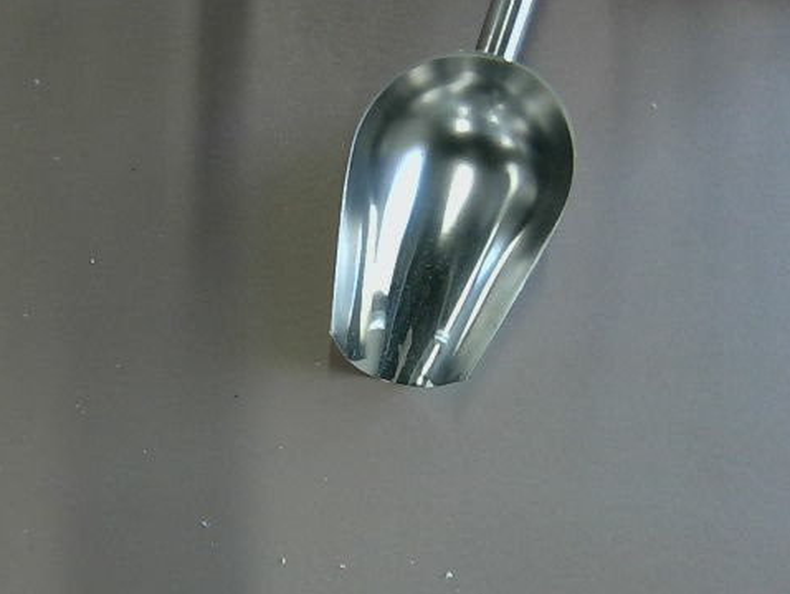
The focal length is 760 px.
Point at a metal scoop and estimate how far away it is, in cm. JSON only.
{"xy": [460, 162], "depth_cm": 34.1}
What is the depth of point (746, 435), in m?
0.365
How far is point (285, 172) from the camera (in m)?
0.373
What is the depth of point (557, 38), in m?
0.367
